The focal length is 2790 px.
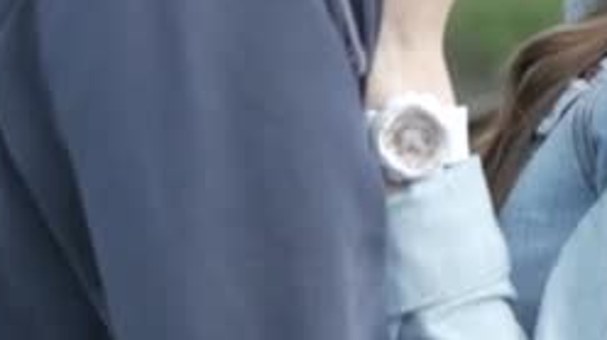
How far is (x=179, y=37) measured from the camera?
1.49 m

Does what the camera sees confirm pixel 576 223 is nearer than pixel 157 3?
No

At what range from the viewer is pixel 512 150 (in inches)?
81.4

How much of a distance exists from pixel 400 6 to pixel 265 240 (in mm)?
290

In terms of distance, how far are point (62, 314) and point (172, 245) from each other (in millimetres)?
144

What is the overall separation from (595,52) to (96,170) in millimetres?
658

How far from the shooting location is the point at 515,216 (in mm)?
1886

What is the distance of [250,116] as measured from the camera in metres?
1.50

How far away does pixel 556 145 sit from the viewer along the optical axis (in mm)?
1907

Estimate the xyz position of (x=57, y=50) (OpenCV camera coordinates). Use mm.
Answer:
(-133, -65, 1516)

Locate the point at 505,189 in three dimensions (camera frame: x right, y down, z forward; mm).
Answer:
(147, 14, 2033)

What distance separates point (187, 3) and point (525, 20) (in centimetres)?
1120

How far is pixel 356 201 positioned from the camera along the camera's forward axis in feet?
5.04

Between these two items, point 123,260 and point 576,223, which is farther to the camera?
point 576,223

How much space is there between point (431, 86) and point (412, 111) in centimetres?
3

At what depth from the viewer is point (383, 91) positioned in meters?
1.70

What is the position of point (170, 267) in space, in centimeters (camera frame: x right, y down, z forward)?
(-7, 5, 149)

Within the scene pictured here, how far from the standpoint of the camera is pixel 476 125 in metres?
2.32

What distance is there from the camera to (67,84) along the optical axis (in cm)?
151

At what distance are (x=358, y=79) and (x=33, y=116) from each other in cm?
20
